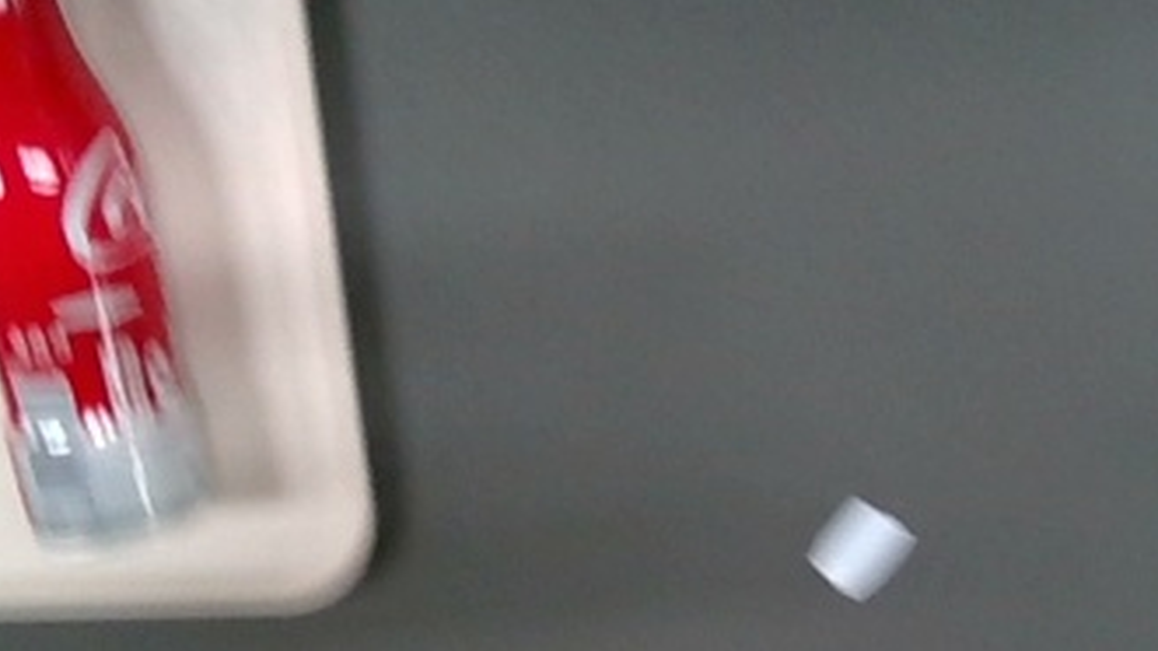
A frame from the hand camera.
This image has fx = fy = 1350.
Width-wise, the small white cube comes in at thirty millimetres.
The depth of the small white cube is four hundred forty-one millimetres.
